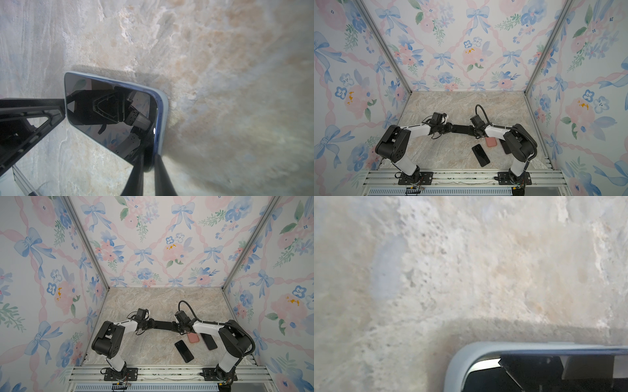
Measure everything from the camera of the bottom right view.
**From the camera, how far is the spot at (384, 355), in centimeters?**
Its depth is about 8.6 cm.

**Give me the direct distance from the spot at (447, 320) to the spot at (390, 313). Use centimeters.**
Approximately 2.0 cm.

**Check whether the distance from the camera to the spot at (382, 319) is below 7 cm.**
No

